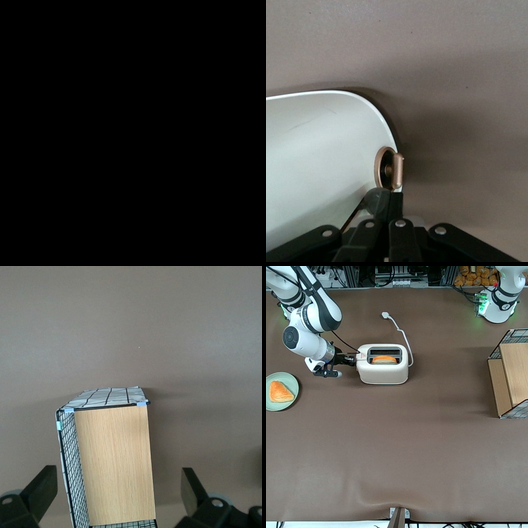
which is nearer, the spot at (302, 217) or the spot at (504, 207)
the spot at (302, 217)

is the toaster button at (391, 169) further away than 0.3 m from cam
no

Is the spot at (437, 156) less than 0.3 m out from the lens?
yes

